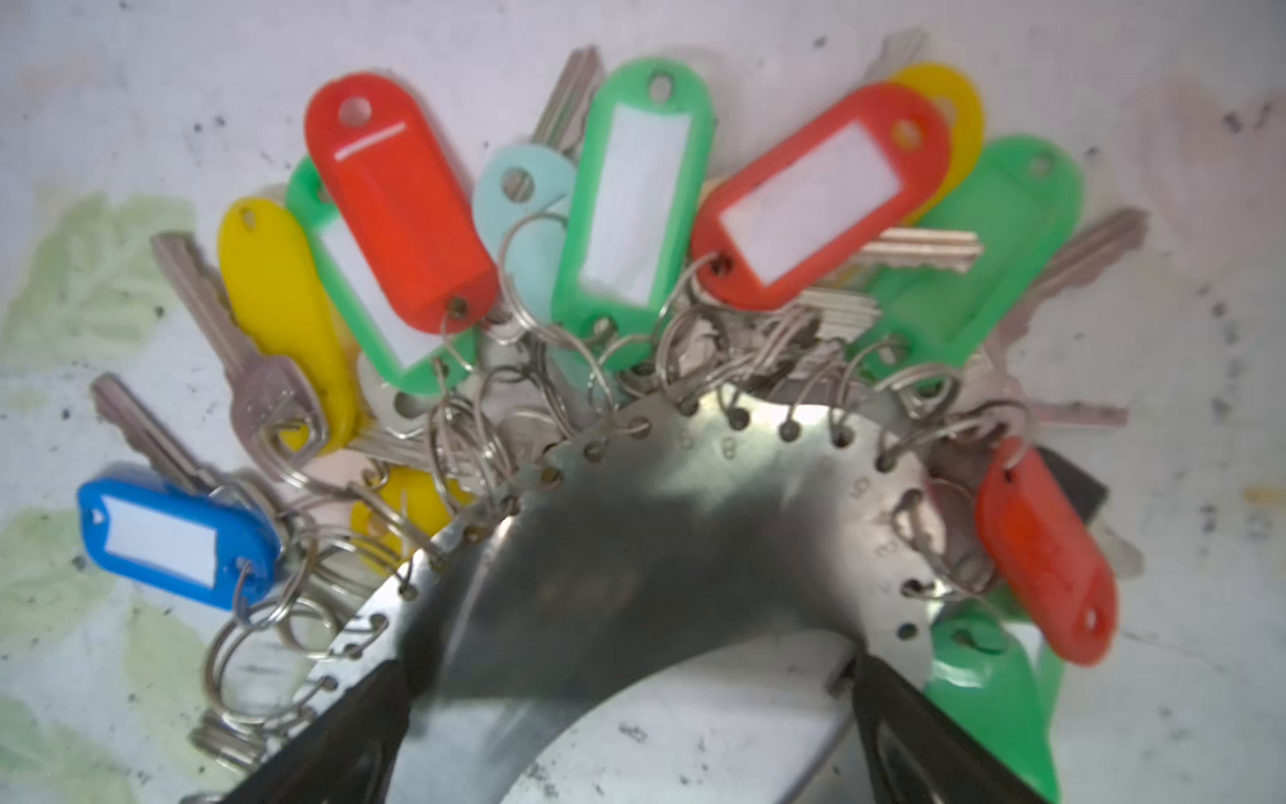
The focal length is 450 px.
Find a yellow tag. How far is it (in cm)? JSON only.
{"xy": [278, 299], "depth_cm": 9.2}
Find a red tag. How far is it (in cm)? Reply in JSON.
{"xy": [1033, 534], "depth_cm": 8.0}
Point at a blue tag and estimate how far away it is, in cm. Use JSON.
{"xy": [163, 537], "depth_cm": 10.2}
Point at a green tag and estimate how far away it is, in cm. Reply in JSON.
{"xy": [650, 124], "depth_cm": 7.8}
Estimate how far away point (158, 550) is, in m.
0.10
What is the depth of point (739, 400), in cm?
8.2
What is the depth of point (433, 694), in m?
0.09
